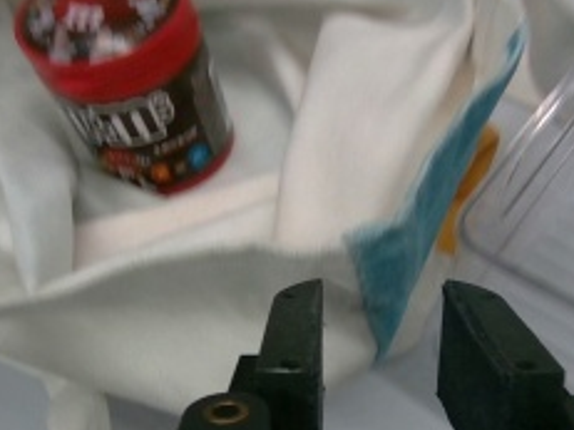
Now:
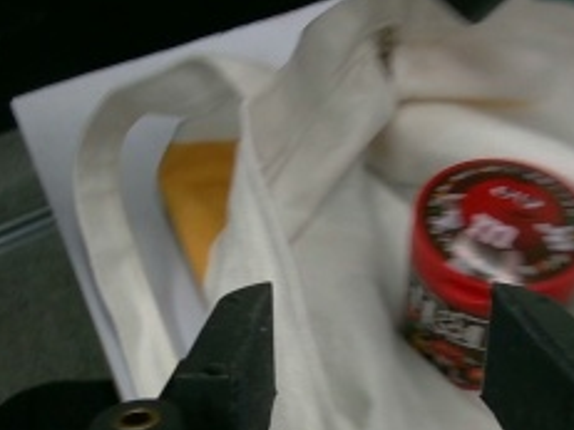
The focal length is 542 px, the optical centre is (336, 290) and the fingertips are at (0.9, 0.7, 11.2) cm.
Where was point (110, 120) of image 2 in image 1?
out of view
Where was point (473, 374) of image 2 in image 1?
[155, 174]
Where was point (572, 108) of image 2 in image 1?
out of view
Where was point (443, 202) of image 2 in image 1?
[40, 2]
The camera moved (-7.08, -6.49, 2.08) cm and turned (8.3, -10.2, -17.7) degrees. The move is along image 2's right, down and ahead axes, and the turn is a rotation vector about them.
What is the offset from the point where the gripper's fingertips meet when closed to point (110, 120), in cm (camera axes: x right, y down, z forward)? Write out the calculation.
Same point in image 1: out of view, so can't triangulate
Depth by eye ≈ 27.0 cm
Right of the camera = (x - centre x) · depth / focal length = (110 - 336) · 27.0 / 542 = -11.3 cm
Down from the camera = (y - centre y) · depth / focal length = (120 - 290) · 27.0 / 542 = -8.5 cm
From the fingertips = (right, down, depth) - fingertips = (-11.3, -8.5, 27.0) - (0.9, 0.7, 11.2) = (-12.2, -9.2, 15.8) cm
If I closed now, would that point be between the fingertips? no
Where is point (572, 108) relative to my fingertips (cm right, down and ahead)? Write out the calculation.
Same point in image 1: out of view, so can't triangulate
Depth by eye ≈ 27.3 cm
Right of the camera ≈ 12.0 cm
Down from the camera ≈ -9.3 cm
From the fingertips = (right, down, depth) - fingertips = (12.0, -9.3, 27.3) - (0.9, 0.7, 11.2) = (11.1, -10.0, 16.1) cm
If I closed now, would that point be between the fingertips? no
